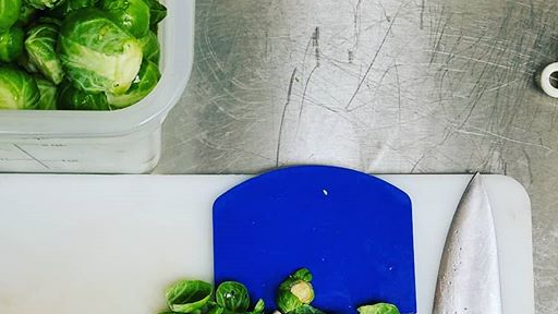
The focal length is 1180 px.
the blue plastic bench scraper long side: 0.12 m.
width across the whole brussels sprout seen at (98, 52): 0.05 m.
proximity winner the blue plastic bench scraper vs the whole brussels sprout seen at (98, 52): The whole brussels sprout.
